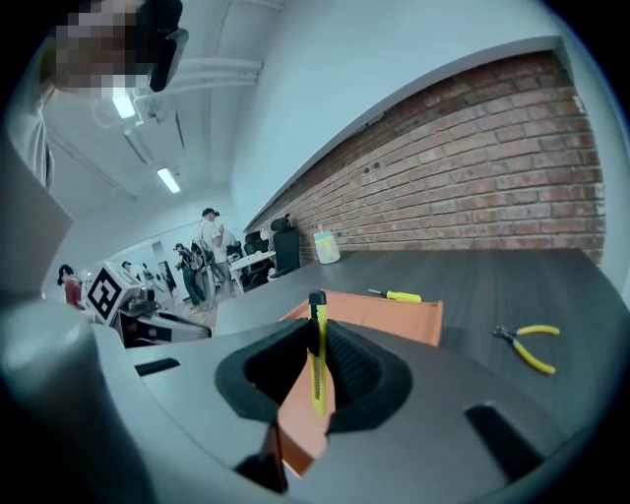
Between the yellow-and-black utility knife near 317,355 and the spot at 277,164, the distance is 153.5 cm.
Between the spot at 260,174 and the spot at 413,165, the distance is 171.0 cm.
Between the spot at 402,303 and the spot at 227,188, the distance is 528.0 cm.
